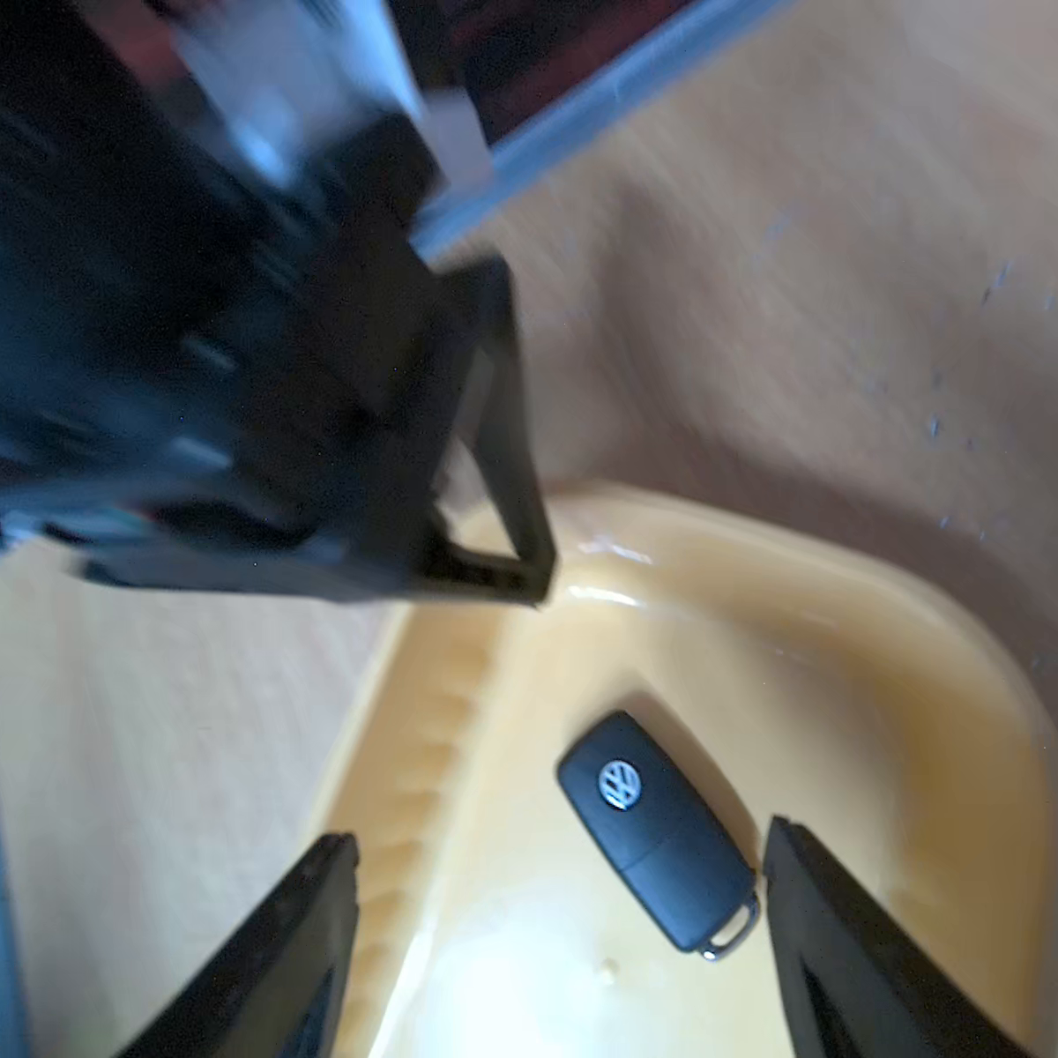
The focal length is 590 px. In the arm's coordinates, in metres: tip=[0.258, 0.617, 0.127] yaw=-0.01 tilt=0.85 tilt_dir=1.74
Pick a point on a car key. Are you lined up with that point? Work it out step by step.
Car key: at (659, 829)
Where the gripper would land if it went straight down: (610, 819)
Gap right in the picture: about 0.015 m
Gap up in the picture: about -0.003 m
Picture right, in the arm's axes = (cos(yaw), sin(yaw)) = (cos(-0.01), sin(-0.01)) = (1.000, -0.010)
Picture up, in the arm's axes = (-sin(yaw), cos(yaw)) = (0.010, 1.000)
Move = gap right * picture right + gap up * picture up = 0.015 * (1.000, -0.010) + (-0.003) * (0.010, 1.000) = (0.015, -0.003) m
Target = tip + move = (0.258, 0.617) + (0.015, -0.003) = (0.273, 0.614) m
Length of the move = sqrt(0.015^2 + (-0.003)^2) = 0.015 m
Lined up (within 0.02 m)? 0.015 < 0.02, so yes
